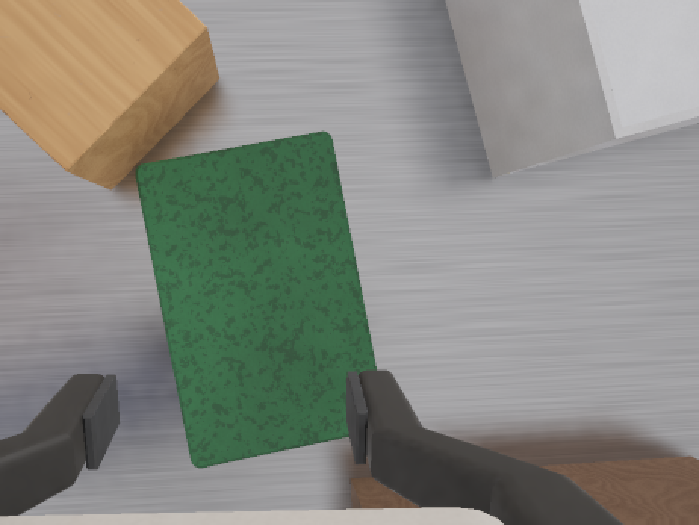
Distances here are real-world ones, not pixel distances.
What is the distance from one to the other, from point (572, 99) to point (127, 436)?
6.91 inches

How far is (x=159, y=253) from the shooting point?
20.3 centimetres

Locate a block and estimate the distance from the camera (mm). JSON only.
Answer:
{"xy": [76, 41], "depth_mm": 171}

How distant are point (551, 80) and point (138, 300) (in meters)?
0.148

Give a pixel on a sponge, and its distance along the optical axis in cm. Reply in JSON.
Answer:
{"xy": [256, 294], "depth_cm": 20.7}

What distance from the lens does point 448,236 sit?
0.240m

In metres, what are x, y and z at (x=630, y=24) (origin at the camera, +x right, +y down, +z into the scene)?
(0.100, -0.085, 0.244)

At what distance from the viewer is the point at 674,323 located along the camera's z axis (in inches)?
9.90

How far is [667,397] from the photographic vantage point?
25.1cm

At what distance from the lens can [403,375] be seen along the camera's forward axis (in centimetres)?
23.9

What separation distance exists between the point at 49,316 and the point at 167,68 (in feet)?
0.331

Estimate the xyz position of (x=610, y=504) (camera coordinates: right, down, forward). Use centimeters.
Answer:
(7.8, 7.3, 20.9)

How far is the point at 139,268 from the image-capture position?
226 mm

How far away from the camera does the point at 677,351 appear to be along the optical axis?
0.252 meters

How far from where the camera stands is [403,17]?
0.237 meters
